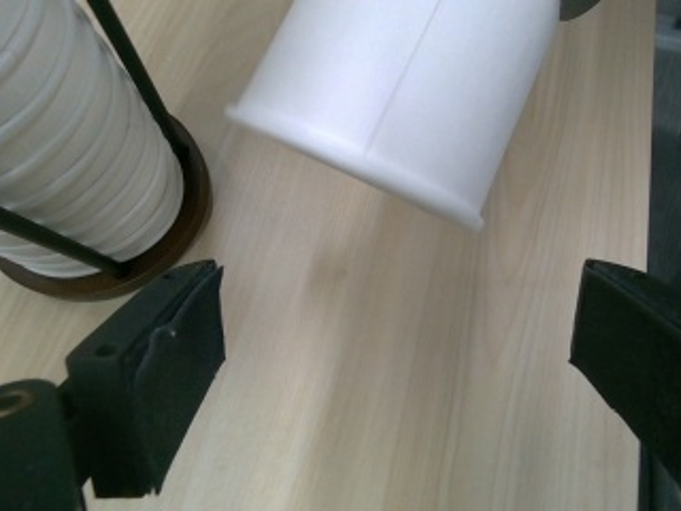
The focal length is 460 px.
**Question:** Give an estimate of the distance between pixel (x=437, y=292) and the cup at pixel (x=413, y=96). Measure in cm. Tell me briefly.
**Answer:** That's roughly 14 centimetres.

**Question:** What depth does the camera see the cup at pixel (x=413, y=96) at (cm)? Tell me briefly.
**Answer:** Approximately 10 centimetres.

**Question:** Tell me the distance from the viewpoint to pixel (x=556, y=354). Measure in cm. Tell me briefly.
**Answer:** I'd say 22 centimetres.

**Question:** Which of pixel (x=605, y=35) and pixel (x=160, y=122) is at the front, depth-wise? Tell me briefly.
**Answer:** Pixel (x=160, y=122) sits closer.

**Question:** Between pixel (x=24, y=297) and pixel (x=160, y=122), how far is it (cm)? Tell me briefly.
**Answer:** About 11 centimetres.

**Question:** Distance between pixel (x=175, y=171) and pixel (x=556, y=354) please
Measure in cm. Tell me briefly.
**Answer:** roughly 20 centimetres

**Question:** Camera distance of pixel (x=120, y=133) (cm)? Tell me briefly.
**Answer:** 17 centimetres from the camera.

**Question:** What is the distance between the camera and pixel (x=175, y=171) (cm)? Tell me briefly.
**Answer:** Roughly 22 centimetres.

